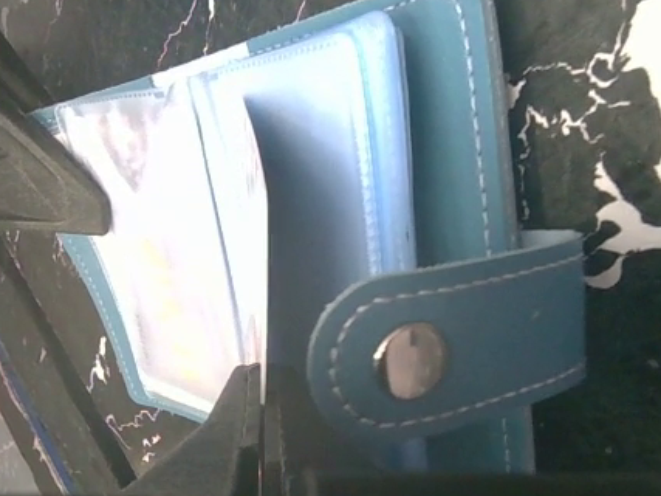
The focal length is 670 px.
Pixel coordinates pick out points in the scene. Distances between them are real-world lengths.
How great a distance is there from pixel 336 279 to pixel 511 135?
0.040 metres

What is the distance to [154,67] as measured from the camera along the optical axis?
17.9 centimetres

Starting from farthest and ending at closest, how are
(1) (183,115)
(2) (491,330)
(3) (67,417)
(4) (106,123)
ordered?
(3) (67,417), (4) (106,123), (1) (183,115), (2) (491,330)

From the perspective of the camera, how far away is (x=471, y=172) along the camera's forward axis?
108 millimetres

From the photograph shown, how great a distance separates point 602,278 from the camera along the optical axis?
0.105 m

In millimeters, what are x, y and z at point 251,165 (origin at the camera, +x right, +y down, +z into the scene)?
(-17, -17, 138)

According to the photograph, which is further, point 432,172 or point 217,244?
point 217,244

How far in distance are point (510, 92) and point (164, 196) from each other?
9.5cm

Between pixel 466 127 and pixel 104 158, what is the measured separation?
117 mm

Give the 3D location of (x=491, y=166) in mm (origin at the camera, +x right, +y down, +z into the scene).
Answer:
(24, -12, 106)

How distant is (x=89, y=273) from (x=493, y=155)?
0.503ft

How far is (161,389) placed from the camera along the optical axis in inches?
8.25

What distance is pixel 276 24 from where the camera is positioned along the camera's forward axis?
142 mm

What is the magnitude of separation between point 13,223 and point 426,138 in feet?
0.463

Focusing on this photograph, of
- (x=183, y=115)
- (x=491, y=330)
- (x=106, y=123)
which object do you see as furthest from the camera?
(x=106, y=123)

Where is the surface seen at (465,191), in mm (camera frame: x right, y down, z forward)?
(21, -9, 109)

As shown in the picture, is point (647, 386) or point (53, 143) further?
point (53, 143)

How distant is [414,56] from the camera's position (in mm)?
110

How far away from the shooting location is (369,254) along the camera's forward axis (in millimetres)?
118

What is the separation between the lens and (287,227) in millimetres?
135

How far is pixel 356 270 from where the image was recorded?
0.122 m

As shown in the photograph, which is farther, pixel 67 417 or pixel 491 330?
pixel 67 417

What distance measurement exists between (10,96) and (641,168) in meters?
0.173
